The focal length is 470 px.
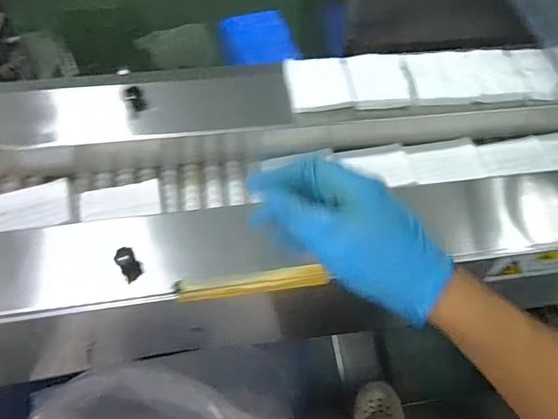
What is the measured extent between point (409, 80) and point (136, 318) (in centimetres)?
48.5

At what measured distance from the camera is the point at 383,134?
59.9cm

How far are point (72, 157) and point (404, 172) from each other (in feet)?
1.36

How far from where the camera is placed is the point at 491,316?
32.7cm

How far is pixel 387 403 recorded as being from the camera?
1.00 m

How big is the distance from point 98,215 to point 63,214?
38mm

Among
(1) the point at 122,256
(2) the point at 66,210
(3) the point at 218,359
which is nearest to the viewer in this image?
(1) the point at 122,256

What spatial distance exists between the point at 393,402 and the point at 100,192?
0.78 m

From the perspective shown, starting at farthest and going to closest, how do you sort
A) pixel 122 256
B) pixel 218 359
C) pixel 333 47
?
pixel 333 47
pixel 218 359
pixel 122 256

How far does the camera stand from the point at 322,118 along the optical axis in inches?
22.91

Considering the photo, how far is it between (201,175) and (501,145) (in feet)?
1.28

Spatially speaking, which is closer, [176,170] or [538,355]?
[538,355]

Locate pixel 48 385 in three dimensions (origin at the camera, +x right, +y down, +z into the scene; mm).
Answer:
(-367, 282, 769)

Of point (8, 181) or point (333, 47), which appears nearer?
point (8, 181)

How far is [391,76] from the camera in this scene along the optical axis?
1.948ft

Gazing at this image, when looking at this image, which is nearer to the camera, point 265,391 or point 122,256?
point 122,256

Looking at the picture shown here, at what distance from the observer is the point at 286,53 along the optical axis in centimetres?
91.3

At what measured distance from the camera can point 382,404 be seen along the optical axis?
3.263 feet

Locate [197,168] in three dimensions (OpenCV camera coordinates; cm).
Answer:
(-10.2, -5.2, 60.9)

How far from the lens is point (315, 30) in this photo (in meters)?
1.09

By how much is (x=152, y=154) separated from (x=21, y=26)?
2.05 metres

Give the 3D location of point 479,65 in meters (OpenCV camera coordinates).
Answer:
(0.259, -0.185, 0.596)

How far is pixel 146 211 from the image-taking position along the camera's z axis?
546 millimetres
